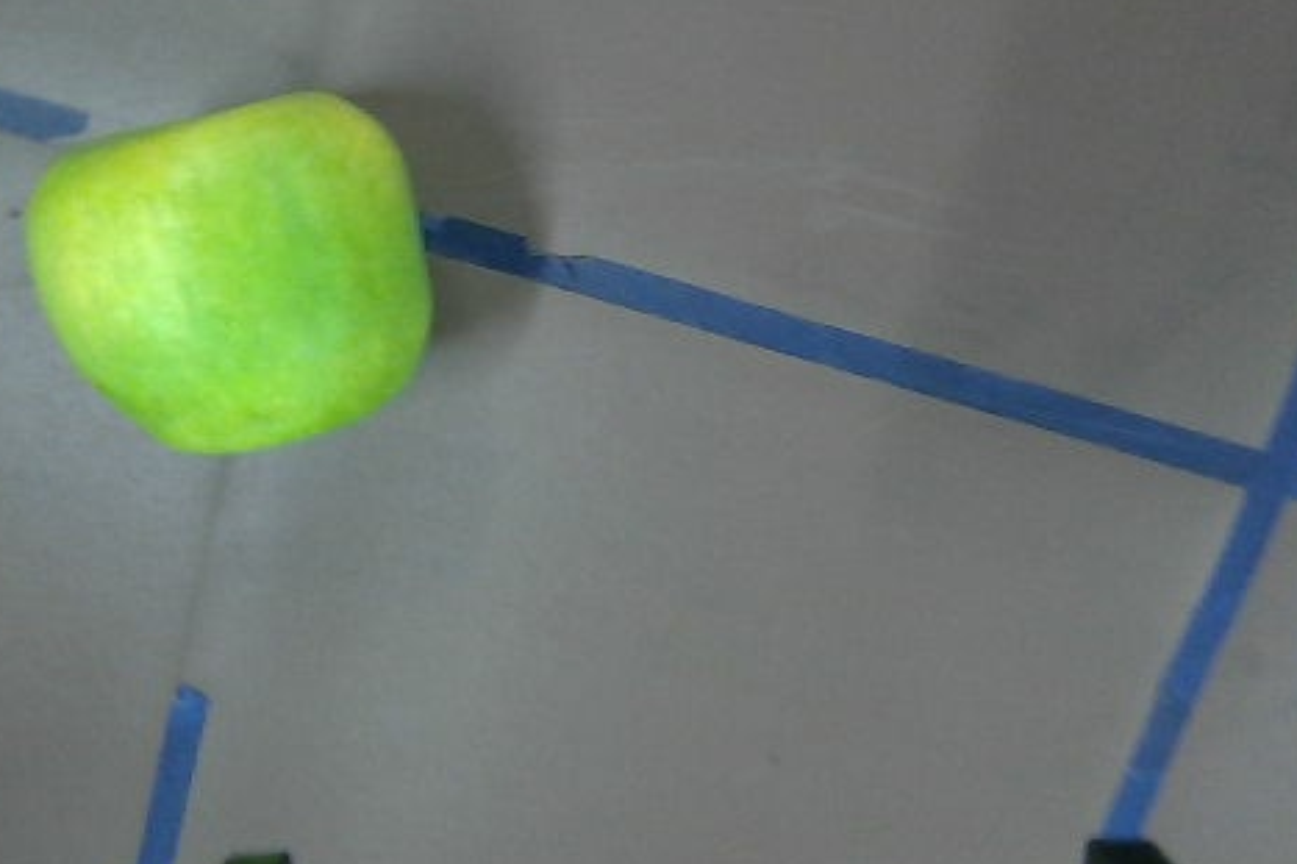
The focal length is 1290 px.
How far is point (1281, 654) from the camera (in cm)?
32.7
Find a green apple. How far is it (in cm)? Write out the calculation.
Position in the image: (226, 259)
Endpoints: (53, 324), (420, 237)
Apparent span = √((420 − 53)² + (324 − 237)²) = 377 px
Actual span ≈ 7.7 cm
Depth = focal length × actual span / apparent span = 1290 × 7.7 / 377 = 26.3 cm
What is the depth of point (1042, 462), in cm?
31.9
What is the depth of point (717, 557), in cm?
33.0
